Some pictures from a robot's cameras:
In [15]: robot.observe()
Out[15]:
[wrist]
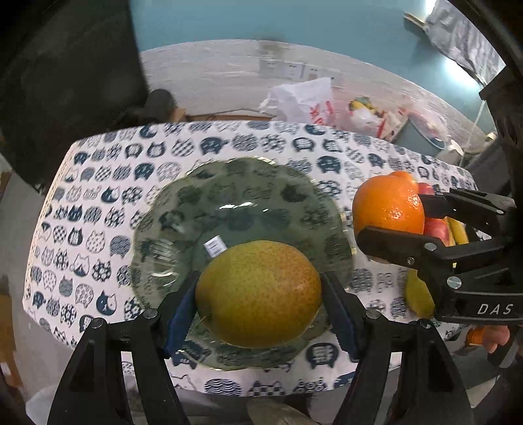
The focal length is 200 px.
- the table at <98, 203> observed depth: 26.7 centimeters.
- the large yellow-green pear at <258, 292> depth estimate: 8.1 centimeters.
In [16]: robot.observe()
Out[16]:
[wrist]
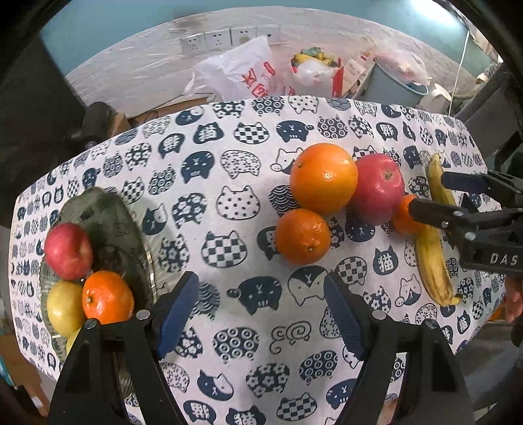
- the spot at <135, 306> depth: 18.0 centimeters.
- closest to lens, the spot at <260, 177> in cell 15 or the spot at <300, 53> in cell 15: The spot at <260, 177> in cell 15.
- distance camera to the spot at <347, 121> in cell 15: 64.8 centimeters.
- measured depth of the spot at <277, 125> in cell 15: 32.8 centimeters.
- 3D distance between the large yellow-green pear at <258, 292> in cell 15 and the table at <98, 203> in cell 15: 34.4 centimeters.
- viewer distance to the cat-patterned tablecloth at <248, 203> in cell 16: 19.7 centimeters.
